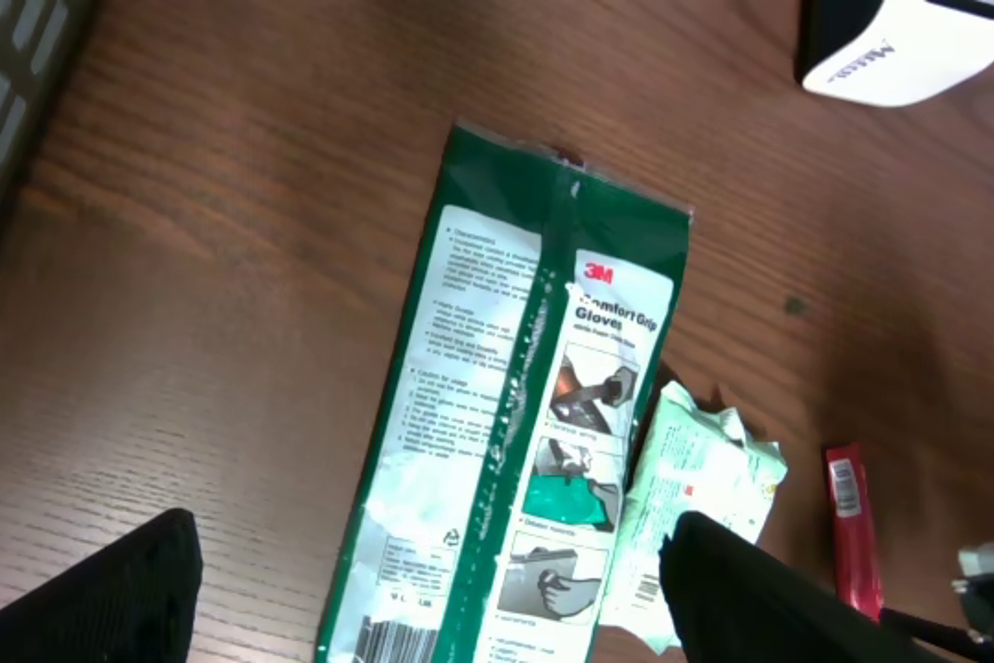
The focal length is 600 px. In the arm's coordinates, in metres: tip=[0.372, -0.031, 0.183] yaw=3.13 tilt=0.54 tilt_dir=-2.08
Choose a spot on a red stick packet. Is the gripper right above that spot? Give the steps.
Red stick packet: at (858, 579)
Going straight down, the gripper lands at: (310, 409)
Gap right in the picture ≈ 0.320 m
Gap up in the picture ≈ -0.106 m
Picture right, in the arm's axes = (cos(yaw), sin(yaw)) = (cos(3.13), sin(3.13)) = (-1.000, 0.012)
Picture up, in the arm's axes = (-sin(yaw), cos(yaw)) = (-0.012, -1.000)
Move = gap right · picture right + gap up · picture up = 0.320 · (-1.000, 0.012) + (-0.106) · (-0.012, -1.000) = (-0.319, 0.110) m
Target = tip + move = (0.372, -0.031) + (-0.319, 0.110) = (0.053, 0.079) m
Length of the move = √((-0.319)² + 0.110²) = 0.337 m
Lined up (within 0.02 m)? 0.337 ≥ 0.02, so no
